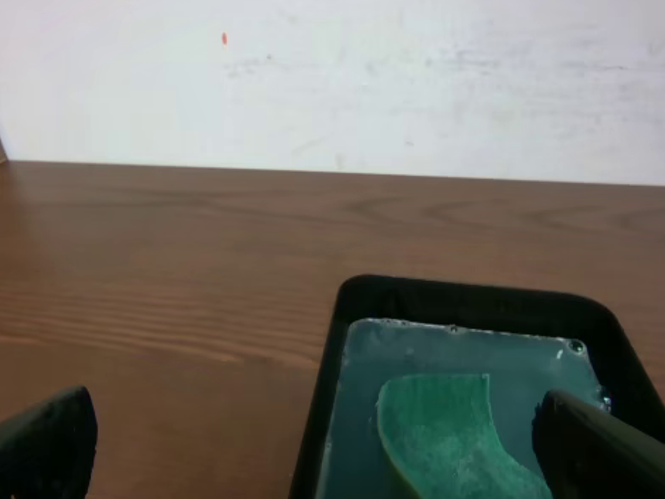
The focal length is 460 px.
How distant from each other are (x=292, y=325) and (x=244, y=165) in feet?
1.057

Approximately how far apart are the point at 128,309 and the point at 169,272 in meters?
0.057

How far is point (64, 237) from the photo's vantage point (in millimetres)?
473

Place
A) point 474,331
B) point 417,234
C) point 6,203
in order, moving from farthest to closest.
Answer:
1. point 6,203
2. point 417,234
3. point 474,331

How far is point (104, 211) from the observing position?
523 mm

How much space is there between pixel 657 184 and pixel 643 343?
12.51 inches

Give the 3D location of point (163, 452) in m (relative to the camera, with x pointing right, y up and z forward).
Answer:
(-0.099, -0.120, 0.266)

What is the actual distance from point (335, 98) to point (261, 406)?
15.29 inches

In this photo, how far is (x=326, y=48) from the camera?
1.728 feet

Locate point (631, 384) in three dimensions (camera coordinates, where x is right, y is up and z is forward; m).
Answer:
(0.178, -0.081, 0.279)

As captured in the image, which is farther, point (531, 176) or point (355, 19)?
point (531, 176)

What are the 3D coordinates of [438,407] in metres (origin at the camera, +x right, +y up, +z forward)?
(0.061, -0.090, 0.265)

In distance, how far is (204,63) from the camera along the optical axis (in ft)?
1.806

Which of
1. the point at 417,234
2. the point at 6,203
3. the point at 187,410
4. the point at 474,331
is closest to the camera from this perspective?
the point at 187,410

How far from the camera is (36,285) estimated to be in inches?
15.86

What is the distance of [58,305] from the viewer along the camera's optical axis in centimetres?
38.0

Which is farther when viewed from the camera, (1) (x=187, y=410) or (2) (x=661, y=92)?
(2) (x=661, y=92)

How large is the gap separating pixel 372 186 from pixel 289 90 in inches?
6.07

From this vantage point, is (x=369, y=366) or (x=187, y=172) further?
(x=187, y=172)

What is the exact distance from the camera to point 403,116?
56.0 cm

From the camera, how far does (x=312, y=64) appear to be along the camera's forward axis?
1.764 feet

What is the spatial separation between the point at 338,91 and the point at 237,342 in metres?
0.341

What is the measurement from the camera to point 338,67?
1.761 feet
